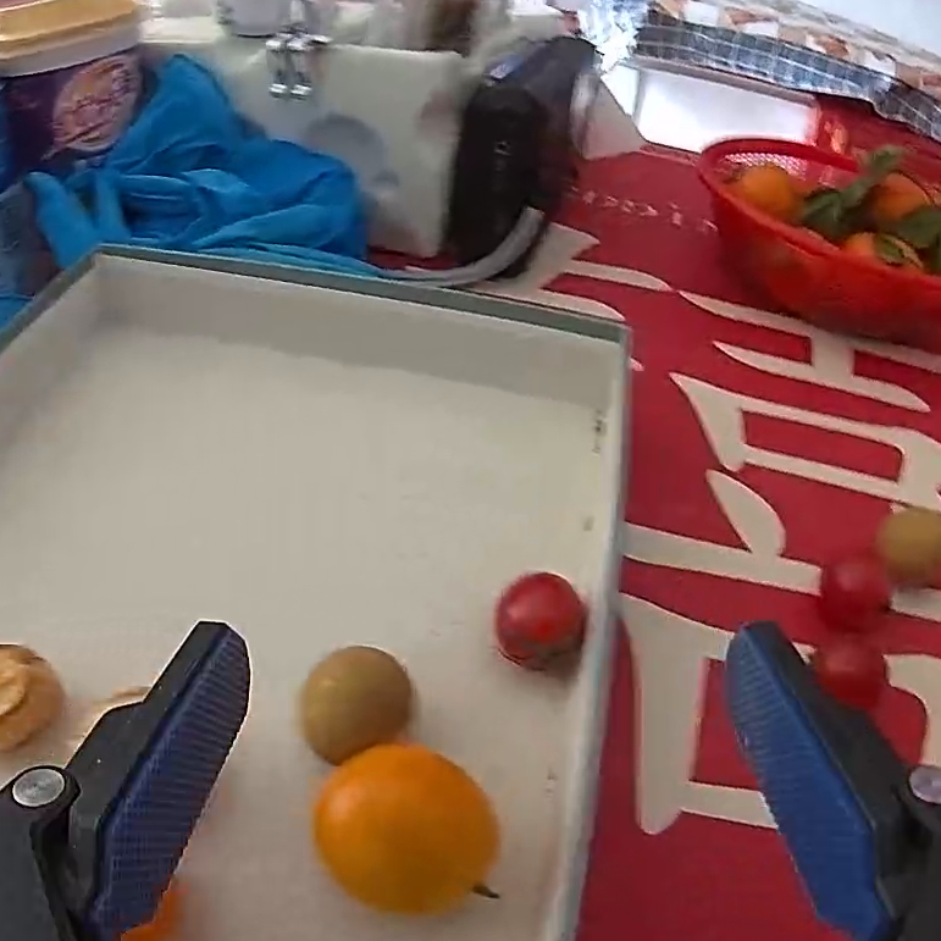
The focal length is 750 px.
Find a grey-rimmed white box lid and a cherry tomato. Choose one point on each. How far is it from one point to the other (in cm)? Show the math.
Grey-rimmed white box lid: at (260, 386), depth ≈ 26.2 cm
Cherry tomato: at (541, 618), depth ≈ 17.5 cm
Gap across the image ≈ 11.2 cm
Depth gap = 26.2 − 17.5 = 8.7 cm
Distance = √(gap across the image² + depth gap²) = √(11.2² + 8.7²) = 14.2 cm
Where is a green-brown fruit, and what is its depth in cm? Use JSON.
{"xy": [915, 544], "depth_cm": 20.3}
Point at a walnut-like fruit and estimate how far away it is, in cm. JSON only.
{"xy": [6, 695], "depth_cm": 13.6}
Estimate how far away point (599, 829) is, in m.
0.156
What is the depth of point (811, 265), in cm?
29.9
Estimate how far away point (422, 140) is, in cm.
30.2
